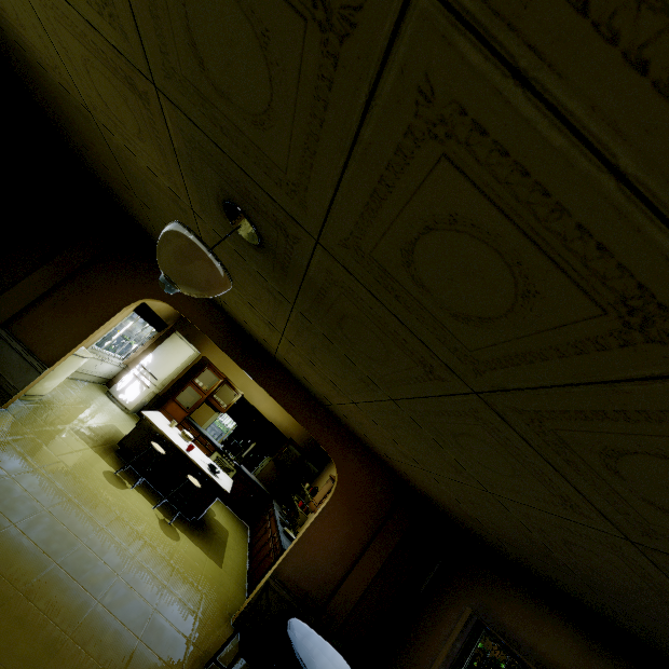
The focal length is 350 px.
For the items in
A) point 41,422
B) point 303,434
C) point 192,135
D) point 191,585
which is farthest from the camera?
point 303,434

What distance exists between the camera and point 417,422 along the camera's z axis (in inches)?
99.3

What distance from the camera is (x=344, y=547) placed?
4.86 metres

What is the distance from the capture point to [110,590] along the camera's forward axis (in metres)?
3.23

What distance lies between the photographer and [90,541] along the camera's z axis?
3587mm

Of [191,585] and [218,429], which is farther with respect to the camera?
[218,429]

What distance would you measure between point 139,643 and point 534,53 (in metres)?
4.49

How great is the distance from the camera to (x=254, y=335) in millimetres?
4692

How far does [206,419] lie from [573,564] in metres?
8.73

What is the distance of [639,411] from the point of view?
1.00 m

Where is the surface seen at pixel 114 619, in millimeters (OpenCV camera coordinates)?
(-1935, 2514, 2993)

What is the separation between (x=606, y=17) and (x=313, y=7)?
1.96ft

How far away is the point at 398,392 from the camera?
2313 millimetres

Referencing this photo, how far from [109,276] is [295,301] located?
388 cm

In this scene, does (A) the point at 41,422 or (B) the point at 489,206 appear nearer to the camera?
(B) the point at 489,206

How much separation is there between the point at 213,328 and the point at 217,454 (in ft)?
15.9

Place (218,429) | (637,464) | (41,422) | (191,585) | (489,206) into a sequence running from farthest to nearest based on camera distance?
1. (218,429)
2. (41,422)
3. (191,585)
4. (637,464)
5. (489,206)

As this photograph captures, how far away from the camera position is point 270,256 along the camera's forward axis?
6.93 ft

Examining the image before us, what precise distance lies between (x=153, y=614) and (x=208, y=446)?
17.8 feet

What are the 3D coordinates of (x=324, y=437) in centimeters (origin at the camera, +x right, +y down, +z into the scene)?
(-16, 154, 512)

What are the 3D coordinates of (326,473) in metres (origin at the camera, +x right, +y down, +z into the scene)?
(-0.22, 3.60, 8.91)

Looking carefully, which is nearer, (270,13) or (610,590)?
(270,13)

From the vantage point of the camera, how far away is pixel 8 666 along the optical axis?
6.83ft
